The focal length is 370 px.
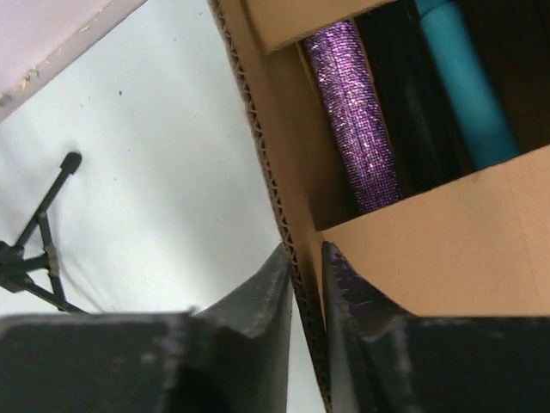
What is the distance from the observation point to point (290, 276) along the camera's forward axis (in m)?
0.112

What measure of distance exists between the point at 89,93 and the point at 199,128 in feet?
0.417

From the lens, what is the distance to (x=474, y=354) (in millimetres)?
31

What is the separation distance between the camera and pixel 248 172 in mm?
355

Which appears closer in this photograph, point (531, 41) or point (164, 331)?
point (164, 331)

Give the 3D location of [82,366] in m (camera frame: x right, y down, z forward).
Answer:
(-0.017, 0.014, 0.033)

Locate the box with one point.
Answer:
(500, 224)

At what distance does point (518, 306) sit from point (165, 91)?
13.54 inches

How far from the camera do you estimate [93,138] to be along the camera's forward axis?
1.306 feet

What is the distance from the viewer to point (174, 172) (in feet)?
1.235

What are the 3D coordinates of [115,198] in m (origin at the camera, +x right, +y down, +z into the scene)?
(-0.163, -0.008, 0.396)

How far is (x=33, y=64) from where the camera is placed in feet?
1.321

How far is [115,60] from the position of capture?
1.262ft

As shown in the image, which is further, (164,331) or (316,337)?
(316,337)

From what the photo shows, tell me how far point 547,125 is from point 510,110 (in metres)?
0.031

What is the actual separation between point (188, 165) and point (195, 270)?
0.104 metres

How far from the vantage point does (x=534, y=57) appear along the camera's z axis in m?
0.269

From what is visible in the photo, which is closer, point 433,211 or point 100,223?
point 433,211
